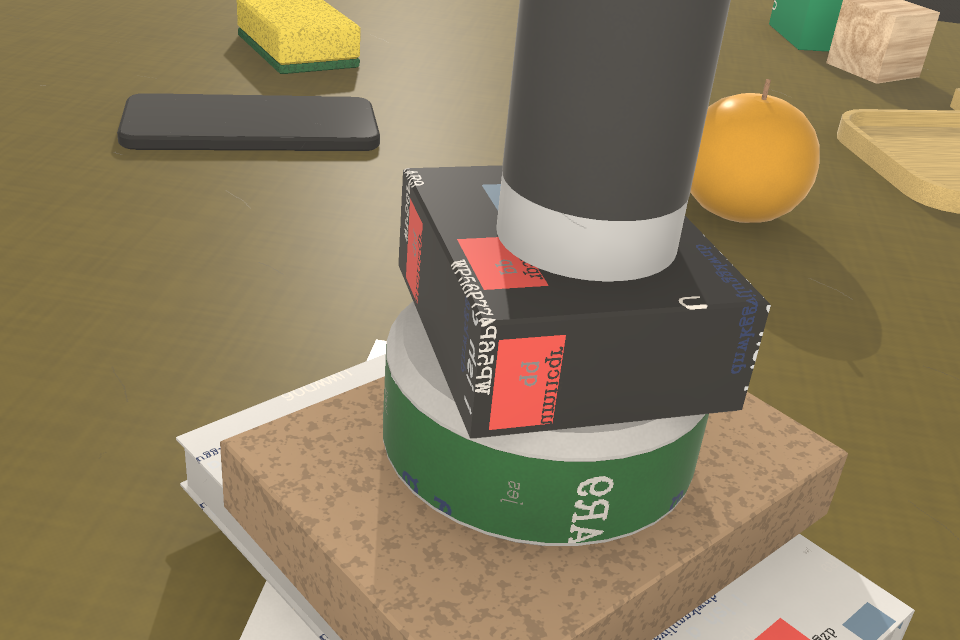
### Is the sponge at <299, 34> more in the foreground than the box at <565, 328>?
no

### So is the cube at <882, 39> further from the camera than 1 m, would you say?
no

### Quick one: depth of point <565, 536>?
about 0.241 m

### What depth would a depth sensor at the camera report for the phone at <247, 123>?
about 0.581 m

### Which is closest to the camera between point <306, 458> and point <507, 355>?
point <507, 355>

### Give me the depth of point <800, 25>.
about 0.832 m

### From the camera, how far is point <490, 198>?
about 0.260 m

